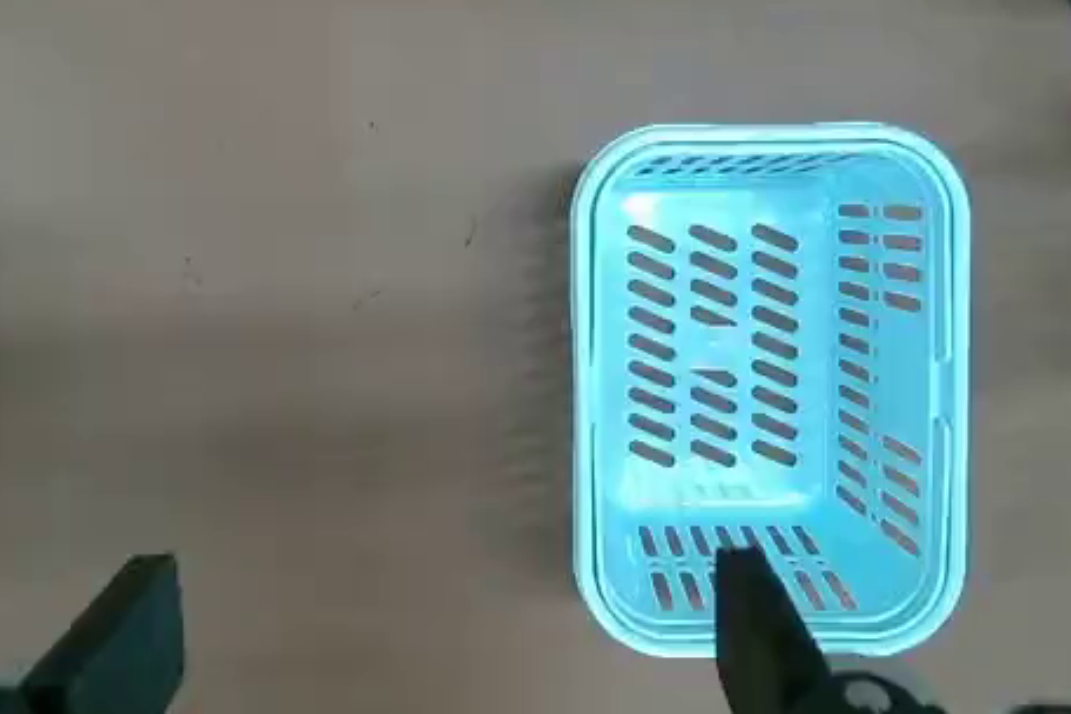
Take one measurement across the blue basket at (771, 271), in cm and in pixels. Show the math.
Actual size ≈ 19.8 cm
Edges: (576, 389), (966, 389)
Apparent size = 966 − 576 = 390 px
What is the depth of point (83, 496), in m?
0.626
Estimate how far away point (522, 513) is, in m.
0.620
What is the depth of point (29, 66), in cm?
61.7
